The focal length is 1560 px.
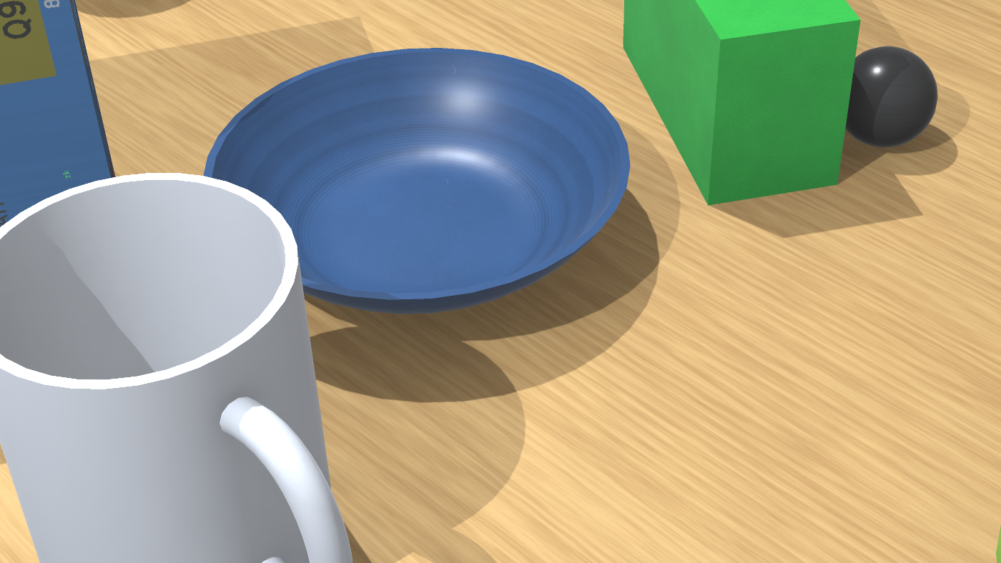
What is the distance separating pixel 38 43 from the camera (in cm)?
46.5

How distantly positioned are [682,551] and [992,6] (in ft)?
1.090

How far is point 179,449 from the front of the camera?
36.4cm

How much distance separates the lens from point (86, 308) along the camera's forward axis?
1.395 feet

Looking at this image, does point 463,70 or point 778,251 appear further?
point 463,70

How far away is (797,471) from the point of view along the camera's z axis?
1.515 feet

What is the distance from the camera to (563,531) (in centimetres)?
44.6

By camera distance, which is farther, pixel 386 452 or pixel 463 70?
pixel 463 70

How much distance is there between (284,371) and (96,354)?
0.275 feet

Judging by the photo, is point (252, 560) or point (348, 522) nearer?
point (252, 560)

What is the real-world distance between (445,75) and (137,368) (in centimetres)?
19.0

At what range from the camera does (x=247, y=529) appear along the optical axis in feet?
1.284

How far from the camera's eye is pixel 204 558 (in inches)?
15.33

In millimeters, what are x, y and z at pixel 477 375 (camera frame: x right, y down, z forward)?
(-7, 30, 496)

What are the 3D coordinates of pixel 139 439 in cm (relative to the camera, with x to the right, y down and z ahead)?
(-8.3, 3.6, 35.9)

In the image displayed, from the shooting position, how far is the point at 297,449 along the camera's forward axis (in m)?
0.354

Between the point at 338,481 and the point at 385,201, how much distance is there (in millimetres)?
131
